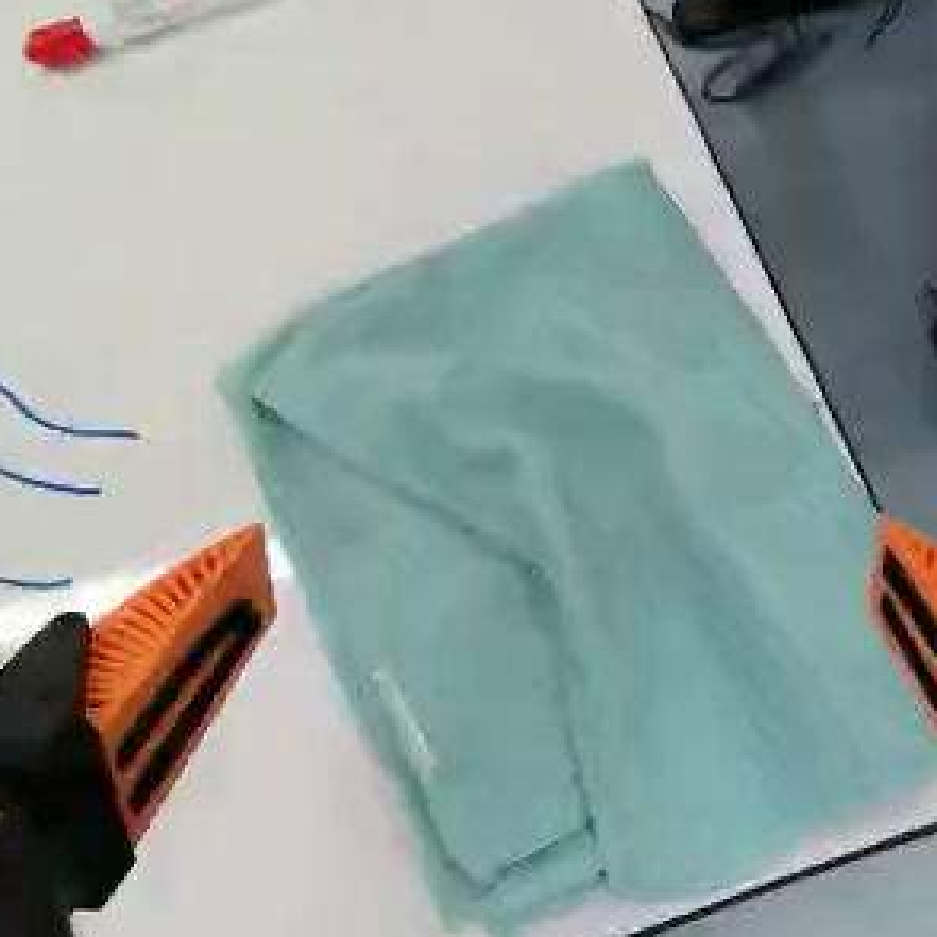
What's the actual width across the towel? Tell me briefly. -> 19.7 cm or so.
